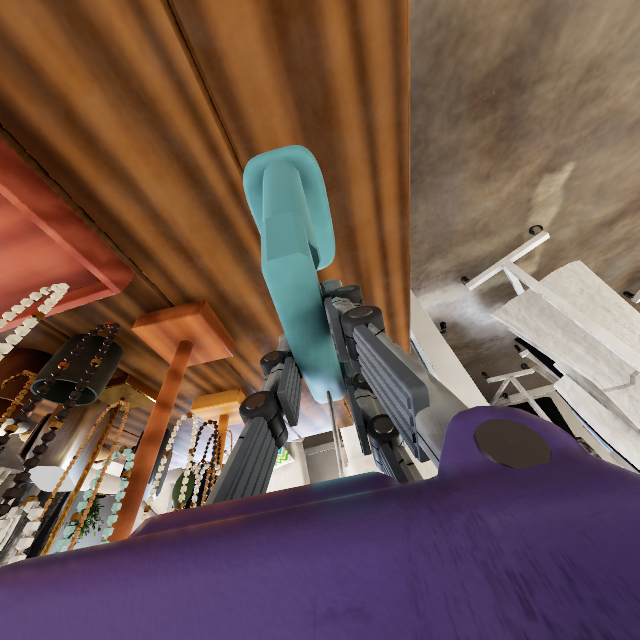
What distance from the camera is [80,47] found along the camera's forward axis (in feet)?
0.628

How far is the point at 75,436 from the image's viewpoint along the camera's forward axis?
433 millimetres

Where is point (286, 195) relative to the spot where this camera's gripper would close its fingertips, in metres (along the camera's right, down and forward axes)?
(-0.019, -0.097, 0.001)

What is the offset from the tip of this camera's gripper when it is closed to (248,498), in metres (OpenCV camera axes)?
(-0.011, 0.010, -0.107)

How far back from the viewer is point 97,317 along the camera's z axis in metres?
0.371

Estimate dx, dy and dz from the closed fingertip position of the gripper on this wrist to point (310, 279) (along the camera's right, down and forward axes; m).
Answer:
(-0.003, -0.038, -0.040)

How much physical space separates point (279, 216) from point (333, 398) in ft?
0.370

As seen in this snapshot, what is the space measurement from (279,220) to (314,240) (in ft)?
0.070

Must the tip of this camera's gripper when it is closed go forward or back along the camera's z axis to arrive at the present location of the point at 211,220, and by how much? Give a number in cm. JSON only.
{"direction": "forward", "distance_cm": 14.9}

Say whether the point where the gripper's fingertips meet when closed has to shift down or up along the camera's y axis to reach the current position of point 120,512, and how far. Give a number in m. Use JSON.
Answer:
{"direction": "down", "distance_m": 0.163}

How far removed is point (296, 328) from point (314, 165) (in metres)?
0.151

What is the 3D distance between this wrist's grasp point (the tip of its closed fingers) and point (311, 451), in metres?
4.324

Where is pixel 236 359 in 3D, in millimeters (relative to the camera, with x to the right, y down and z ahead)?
(-170, 80, 483)

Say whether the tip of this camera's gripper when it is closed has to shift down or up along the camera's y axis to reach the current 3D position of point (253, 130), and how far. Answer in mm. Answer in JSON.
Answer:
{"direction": "up", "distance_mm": 212}

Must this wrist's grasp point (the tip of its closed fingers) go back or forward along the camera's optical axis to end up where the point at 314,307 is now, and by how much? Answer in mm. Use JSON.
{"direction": "back", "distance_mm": 36}

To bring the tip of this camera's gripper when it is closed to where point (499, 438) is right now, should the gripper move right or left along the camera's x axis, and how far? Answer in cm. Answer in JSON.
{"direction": "right", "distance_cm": 2.5}

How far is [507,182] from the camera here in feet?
4.527

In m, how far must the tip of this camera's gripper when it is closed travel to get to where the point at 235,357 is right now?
0.377

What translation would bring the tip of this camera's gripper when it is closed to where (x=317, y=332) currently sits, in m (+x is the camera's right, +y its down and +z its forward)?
(0.000, -0.014, -0.030)

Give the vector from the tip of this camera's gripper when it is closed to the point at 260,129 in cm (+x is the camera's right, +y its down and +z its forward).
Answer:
(-5.9, -21.3, 9.5)
